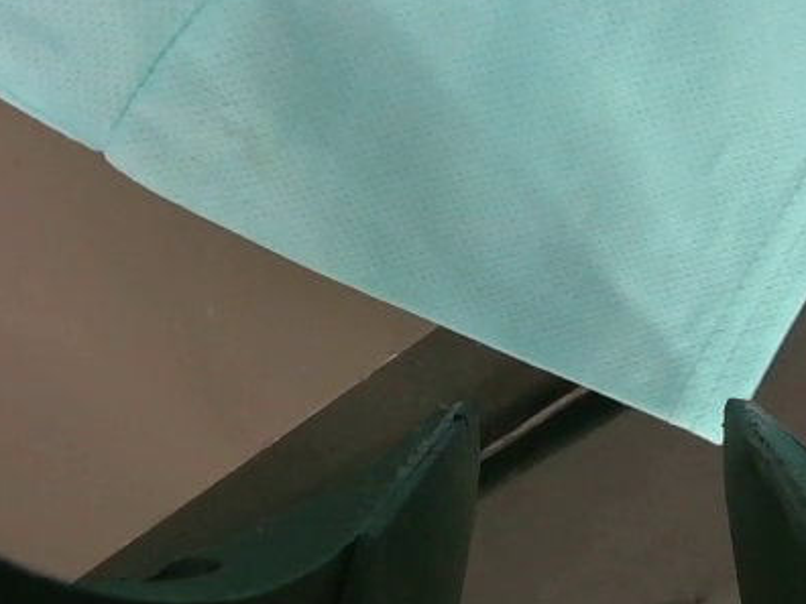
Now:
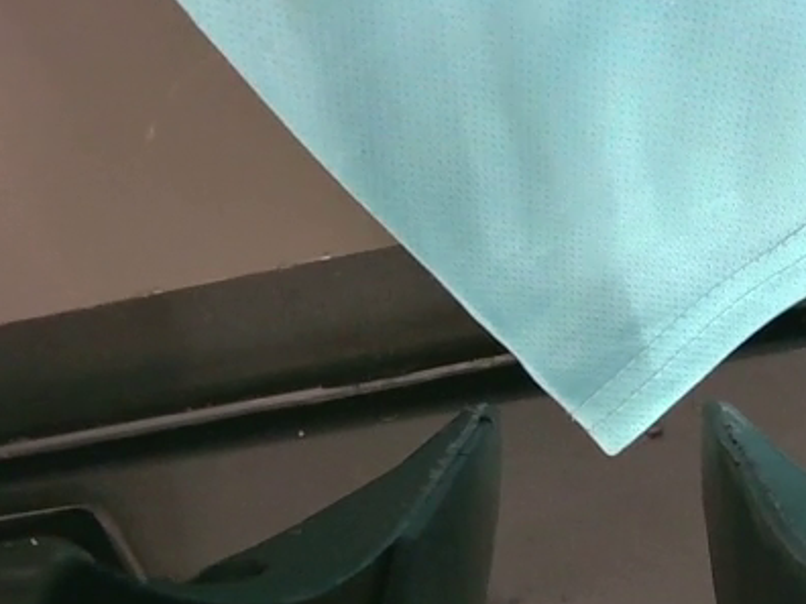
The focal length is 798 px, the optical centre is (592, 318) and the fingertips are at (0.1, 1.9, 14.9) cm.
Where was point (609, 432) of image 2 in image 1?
[710, 424]
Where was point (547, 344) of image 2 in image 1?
[616, 367]
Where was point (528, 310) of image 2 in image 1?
[584, 342]
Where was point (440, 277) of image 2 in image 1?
[486, 341]
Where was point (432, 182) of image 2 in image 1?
[443, 258]
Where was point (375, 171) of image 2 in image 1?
[390, 270]
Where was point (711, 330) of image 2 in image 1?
[774, 290]
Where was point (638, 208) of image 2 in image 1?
[645, 202]
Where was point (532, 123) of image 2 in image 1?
[507, 167]
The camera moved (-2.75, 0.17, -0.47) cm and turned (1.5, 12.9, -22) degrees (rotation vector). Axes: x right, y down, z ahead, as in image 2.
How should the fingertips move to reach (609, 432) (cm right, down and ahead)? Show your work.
In image 1: (710, 424)
Lens distortion: small
Without the rotation = (710, 424) rotated by (-1.5, -12.9, 22) degrees = (481, 447)
Shift in x = 481 - 609 = -128 px
Pixels from centre = 481 - 592 = -111 px
Depth = (focal length × move right - pixels from centre × move ahead) / shift = (798 × (-2.75) - (-111) × (-0.47)) / (-128) = (-2194.5 - 52.17) / (-128) = -2246.67 / (-128) = 17.6 cm
Right of the camera = (x - centre x) × depth / focal length = (609 - 592) × 17.6 / 798 = 0.4 cm
Down from the camera = (y - centre y) × depth / focal length = (432 - 318) × 17.6 / 798 = 2.5 cm
From the fingertips = (right, down, depth) - fingertips = (0.4, 2.5, 17.6) - (0.1, 1.9, 14.9) = (0.3, 0.6, 2.7) cm
Between the fingers? no
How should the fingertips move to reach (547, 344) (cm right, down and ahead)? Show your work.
In image 1: (616, 367)
Lens distortion: small
Without the rotation = (616, 367) rotated by (-1.5, -12.9, 22) degrees = (414, 360)
Shift in x = 414 - 547 = -133 px
Pixels from centre = 414 - 592 = -178 px
Depth = (focal length × move right - pixels from centre × move ahead) / shift = (798 × (-2.75) - (-178) × (-0.47)) / (-133) = (-2194.5 - 83.66) / (-133) = -2278.16 / (-133) = 17.1 cm
Right of the camera = (x - centre x) × depth / focal length = (547 - 592) × 17.1 / 798 = -1.0 cm
Down from the camera = (y - centre y) × depth / focal length = (344 - 318) × 17.1 / 798 = 0.6 cm
From the fingertips = (right, down, depth) - fingertips = (-1.0, 0.6, 17.1) - (0.1, 1.9, 14.9) = (-1.1, -1.3, 2.2) cm
Between the fingers? no
